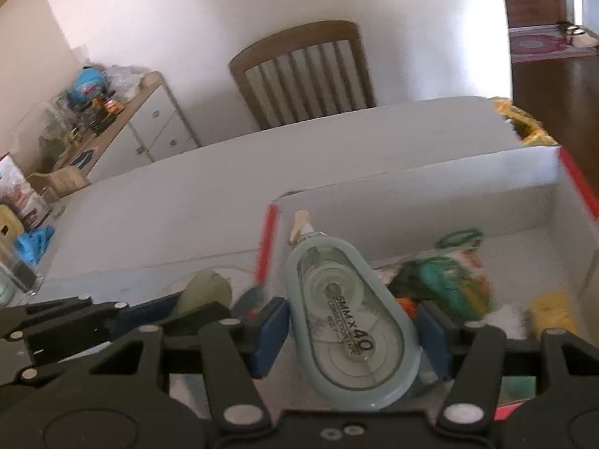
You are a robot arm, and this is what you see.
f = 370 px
Between the claim that the green tube at (x=207, y=289) is further left than the grey-blue correction tape dispenser at (x=350, y=318) and the claim that the grey-blue correction tape dispenser at (x=350, y=318) is further left than the green tube at (x=207, y=289), which is mistaken, the second claim or the first claim?
Answer: The second claim
Wiping the photo from its right edge toward its left edge, which gets reached sooner, the grey-blue correction tape dispenser at (x=350, y=318) or the green tube at (x=207, y=289)?
Answer: The grey-blue correction tape dispenser
